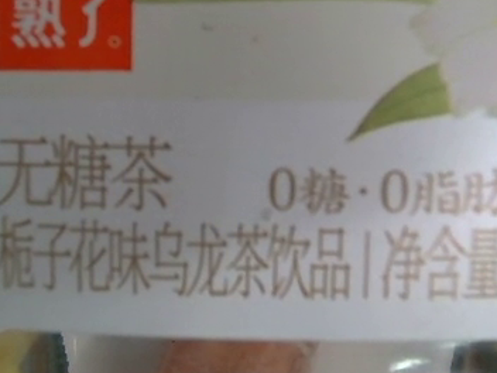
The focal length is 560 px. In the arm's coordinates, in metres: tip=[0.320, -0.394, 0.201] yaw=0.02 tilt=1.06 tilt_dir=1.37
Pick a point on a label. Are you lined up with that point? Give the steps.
Label: pixel (307, 74)
Where the gripper would land if it went straight down: (258, 354)
Gap right in the image ≈ -0.015 m, ignoring height (the point only appears right of the landing spot because of the viewpoint)
Gap up in the image ≈ 0.014 m
Image right, in the arm's axes = (cos(yaw), sin(yaw)) = (cos(0.02), sin(0.02)) = (1.000, 0.020)
Image up, in the arm's axes = (-sin(yaw), cos(yaw)) = (-0.020, 1.000)
Move = gap right · image right + gap up · image up = -0.015 · (1.000, 0.020) + 0.014 · (-0.020, 1.000) = (-0.015, 0.014) m
New position = tip + move = (0.320, -0.394) + (-0.015, 0.014) = (0.305, -0.380) m
Distance to move = √((-0.015)² + 0.014²) = 0.021 m
Lined up (within 0.02 m)? 0.021 ≥ 0.02, so no
